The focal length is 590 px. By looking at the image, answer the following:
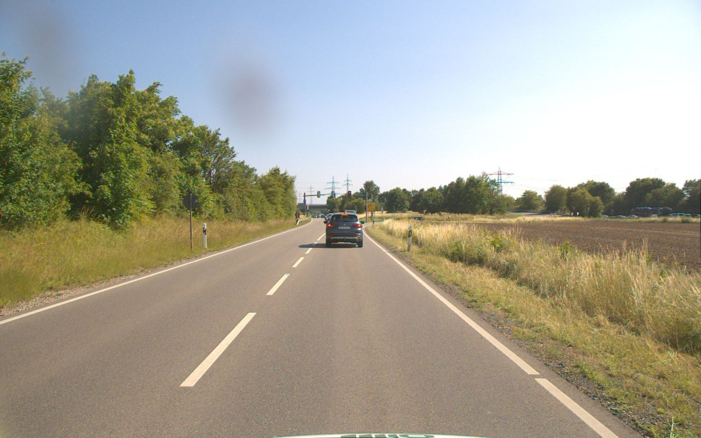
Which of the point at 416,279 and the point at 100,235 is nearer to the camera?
the point at 416,279

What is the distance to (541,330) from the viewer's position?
8.12 meters

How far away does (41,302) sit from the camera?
1035cm

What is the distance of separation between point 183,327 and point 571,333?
5157 millimetres

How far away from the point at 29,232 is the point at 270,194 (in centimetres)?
6231

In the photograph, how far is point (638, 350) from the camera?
689 cm

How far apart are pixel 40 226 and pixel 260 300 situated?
12.0 m

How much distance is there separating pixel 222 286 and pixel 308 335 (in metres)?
5.39

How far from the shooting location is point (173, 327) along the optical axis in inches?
313

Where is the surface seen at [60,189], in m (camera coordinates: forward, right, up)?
(19.48, -9.76, 0.82)

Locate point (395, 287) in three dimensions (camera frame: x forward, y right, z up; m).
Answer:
(12.60, 0.85, -1.47)

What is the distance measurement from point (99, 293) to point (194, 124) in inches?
1138

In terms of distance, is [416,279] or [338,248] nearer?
[416,279]

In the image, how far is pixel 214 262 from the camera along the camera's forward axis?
1814cm

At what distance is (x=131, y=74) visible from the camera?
24341mm

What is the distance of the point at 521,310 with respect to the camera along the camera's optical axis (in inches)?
369

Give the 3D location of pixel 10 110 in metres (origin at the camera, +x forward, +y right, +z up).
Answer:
(16.98, -9.95, 2.88)

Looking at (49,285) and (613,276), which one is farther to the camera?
(49,285)

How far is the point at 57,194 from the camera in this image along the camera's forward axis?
63.8 feet

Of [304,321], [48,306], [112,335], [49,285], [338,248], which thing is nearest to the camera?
[112,335]

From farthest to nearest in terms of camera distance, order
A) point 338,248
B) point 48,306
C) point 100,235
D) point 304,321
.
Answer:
point 338,248 > point 100,235 > point 48,306 > point 304,321

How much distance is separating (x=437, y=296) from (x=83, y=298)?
645 centimetres

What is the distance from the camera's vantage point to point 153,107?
34.3m
